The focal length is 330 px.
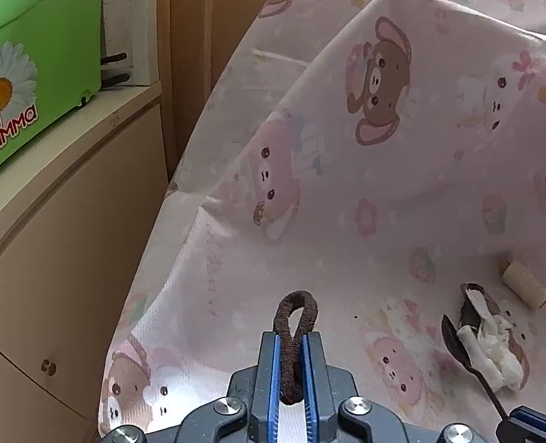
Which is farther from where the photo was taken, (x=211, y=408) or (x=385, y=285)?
(x=385, y=285)

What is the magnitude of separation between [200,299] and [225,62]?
56.2 cm

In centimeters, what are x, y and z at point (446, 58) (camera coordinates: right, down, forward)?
(12.0, -11.9, 19.1)

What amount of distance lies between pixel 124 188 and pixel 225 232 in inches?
12.69

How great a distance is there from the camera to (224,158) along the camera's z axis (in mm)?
287

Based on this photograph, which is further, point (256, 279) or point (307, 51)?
point (307, 51)

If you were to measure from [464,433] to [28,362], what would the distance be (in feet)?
1.40

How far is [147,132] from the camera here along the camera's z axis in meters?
0.50

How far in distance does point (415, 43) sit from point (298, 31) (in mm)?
115

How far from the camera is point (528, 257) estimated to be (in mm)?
240

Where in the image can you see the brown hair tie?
(293, 354)

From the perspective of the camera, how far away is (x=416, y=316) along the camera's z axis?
21.6 cm

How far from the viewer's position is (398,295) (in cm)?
22.9

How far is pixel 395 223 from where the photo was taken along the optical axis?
252 millimetres

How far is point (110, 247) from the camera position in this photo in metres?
0.45

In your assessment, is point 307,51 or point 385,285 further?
point 307,51

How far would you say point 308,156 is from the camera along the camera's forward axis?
0.23 meters

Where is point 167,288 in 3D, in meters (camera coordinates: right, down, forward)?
(-0.060, 0.037, 0.177)
